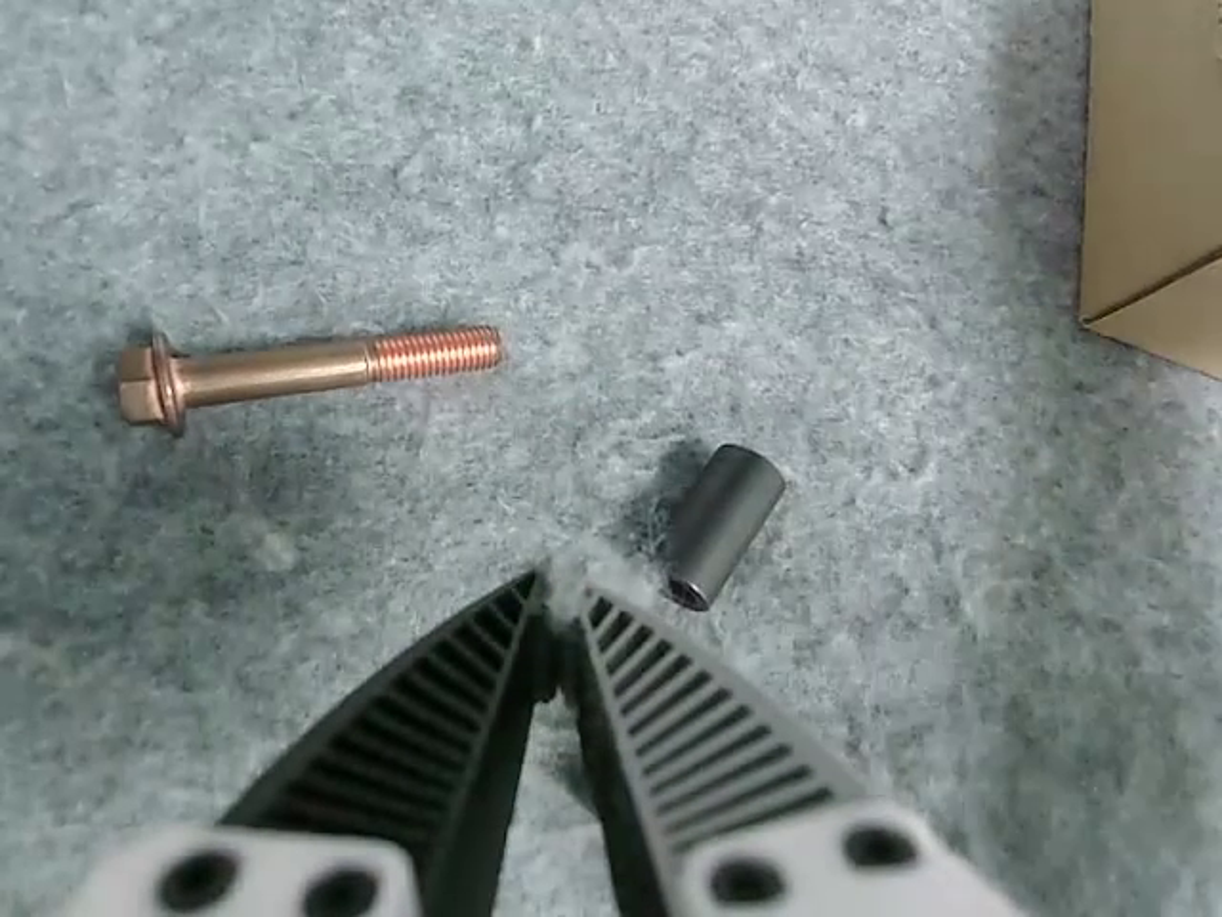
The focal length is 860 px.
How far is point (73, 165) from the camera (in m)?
0.182
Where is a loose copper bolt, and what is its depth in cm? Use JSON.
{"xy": [308, 369], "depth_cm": 17.4}
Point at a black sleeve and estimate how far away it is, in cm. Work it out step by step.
Location: (724, 526)
Edge pixels: (668, 595), (759, 453)
Span in the image = √((759 - 668)² + (595 - 453)²) = 169 px
True span ≈ 3.7 cm
Depth = focal length · true span / span in the image = 860 · 3.7 / 169 = 18.8 cm
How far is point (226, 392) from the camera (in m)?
0.170
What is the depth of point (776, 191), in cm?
22.8
